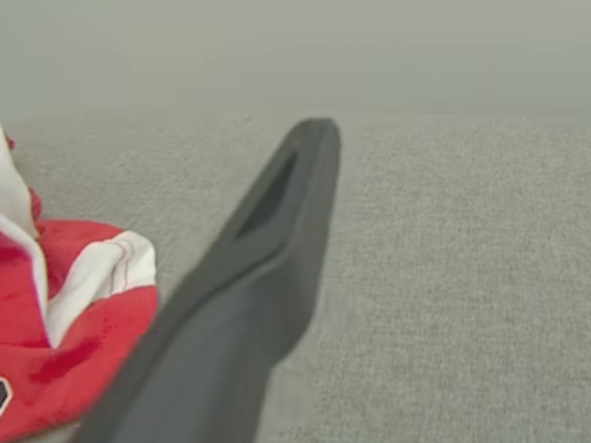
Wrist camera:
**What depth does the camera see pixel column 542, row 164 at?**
14.3 inches

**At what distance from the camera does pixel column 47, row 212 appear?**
15.6 inches

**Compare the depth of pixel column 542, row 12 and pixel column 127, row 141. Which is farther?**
Pixel column 542, row 12

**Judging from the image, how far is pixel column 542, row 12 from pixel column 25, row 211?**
20.0 inches

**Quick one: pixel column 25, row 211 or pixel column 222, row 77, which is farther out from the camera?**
Pixel column 222, row 77

